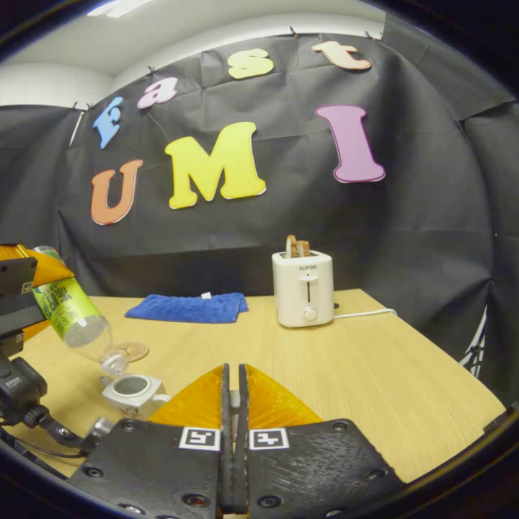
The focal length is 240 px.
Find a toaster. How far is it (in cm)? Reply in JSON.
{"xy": [304, 288], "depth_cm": 47.2}
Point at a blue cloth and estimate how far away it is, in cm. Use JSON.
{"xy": [189, 306], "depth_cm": 71.0}
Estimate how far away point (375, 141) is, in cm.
50.4
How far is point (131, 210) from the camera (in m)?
0.910
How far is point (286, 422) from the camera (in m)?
0.078
